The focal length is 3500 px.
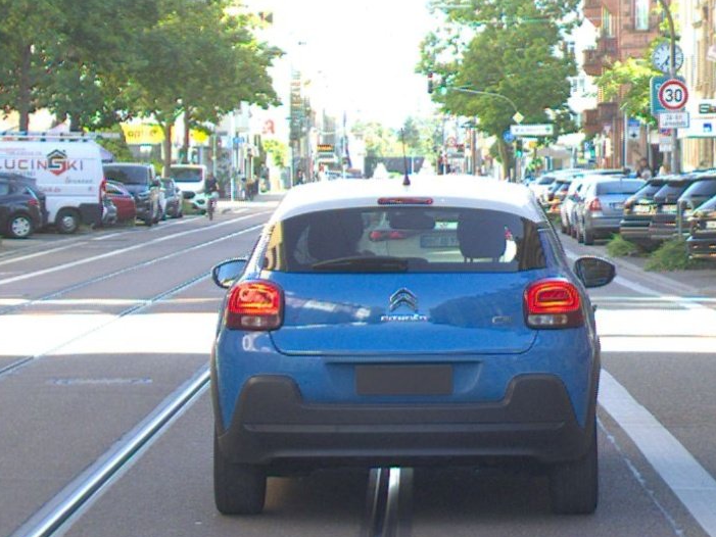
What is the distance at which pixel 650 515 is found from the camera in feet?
50.7

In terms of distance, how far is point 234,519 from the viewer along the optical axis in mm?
15104

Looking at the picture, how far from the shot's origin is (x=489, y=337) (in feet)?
47.9

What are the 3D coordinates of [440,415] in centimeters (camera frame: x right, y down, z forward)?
(34, 60, 1452)

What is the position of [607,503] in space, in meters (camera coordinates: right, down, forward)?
(1.06, 0.99, 14.83)

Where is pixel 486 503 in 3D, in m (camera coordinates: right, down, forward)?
(0.58, 1.07, 15.93)

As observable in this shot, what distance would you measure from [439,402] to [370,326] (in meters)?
0.44

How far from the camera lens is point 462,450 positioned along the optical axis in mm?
14514

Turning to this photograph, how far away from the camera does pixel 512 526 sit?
1495cm

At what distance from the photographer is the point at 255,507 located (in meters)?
15.0

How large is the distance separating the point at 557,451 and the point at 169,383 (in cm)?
1063

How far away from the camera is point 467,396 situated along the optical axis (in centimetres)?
1449

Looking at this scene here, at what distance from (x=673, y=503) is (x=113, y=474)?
10.5 ft

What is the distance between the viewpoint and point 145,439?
19.6 meters

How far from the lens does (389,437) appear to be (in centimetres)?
1451

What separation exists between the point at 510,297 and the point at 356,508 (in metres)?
1.64
